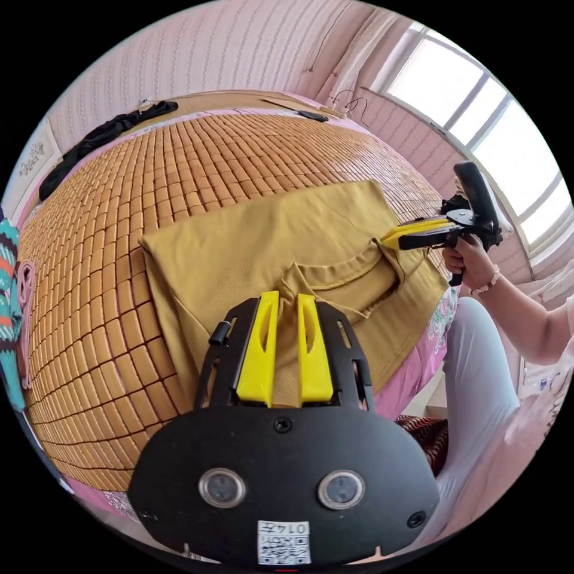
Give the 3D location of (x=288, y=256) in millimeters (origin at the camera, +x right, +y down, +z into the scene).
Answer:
(-2, -46, 210)

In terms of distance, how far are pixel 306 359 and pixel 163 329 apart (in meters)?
0.142

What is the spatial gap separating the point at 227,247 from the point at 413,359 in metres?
0.306

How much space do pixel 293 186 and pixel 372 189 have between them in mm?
185

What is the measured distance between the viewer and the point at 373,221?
0.286 metres

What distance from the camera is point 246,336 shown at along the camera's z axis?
0.279 feet

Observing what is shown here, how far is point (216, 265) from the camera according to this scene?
0.592 ft

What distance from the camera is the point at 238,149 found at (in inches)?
11.38

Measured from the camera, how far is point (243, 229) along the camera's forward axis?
0.670 feet

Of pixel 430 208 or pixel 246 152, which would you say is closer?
pixel 246 152

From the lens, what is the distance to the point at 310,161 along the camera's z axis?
0.333 meters

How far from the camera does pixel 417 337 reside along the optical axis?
22.1cm

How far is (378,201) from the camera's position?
0.308 metres

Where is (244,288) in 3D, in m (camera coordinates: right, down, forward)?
(-0.050, -0.005, 0.181)

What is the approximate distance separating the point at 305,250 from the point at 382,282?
0.410ft

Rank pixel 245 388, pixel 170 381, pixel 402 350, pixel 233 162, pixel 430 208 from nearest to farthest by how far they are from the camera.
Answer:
pixel 245 388
pixel 170 381
pixel 402 350
pixel 233 162
pixel 430 208

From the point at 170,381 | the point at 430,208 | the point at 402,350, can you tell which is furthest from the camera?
the point at 430,208

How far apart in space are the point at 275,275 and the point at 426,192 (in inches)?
34.85

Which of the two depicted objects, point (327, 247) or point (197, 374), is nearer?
point (197, 374)

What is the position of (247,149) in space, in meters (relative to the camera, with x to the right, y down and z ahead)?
(-0.096, -0.329, 0.296)

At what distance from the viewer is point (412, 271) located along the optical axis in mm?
268

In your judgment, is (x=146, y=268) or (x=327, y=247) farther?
(x=327, y=247)

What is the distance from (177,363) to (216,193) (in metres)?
0.247
